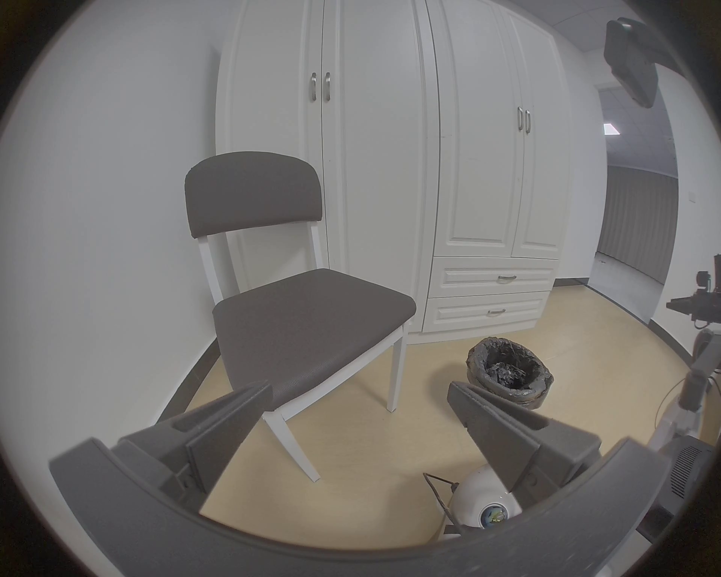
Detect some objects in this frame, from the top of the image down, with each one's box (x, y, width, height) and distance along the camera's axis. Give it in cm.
- brown chair: [185, 151, 231, 331], 32.2 cm
- black trash can: [466, 337, 88, 72], 52.2 cm

